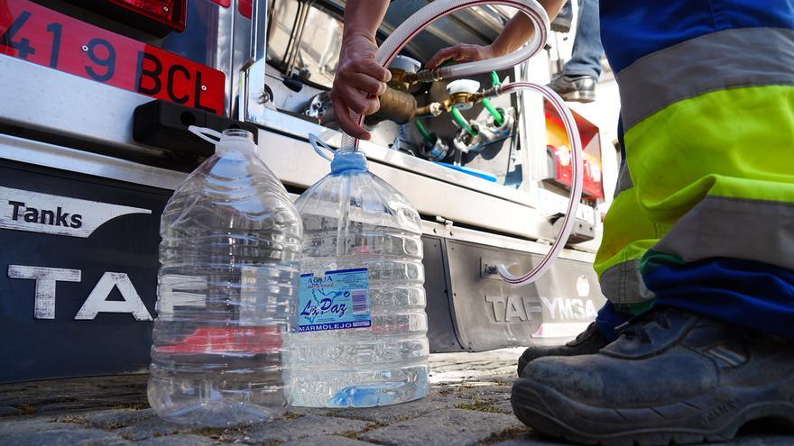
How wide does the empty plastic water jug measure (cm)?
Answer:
~15.1 cm
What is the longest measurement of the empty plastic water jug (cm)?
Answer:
~32.5 cm
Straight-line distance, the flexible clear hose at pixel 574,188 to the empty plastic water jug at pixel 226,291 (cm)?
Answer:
~60.4 cm
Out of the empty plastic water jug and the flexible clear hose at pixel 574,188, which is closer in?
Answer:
the empty plastic water jug
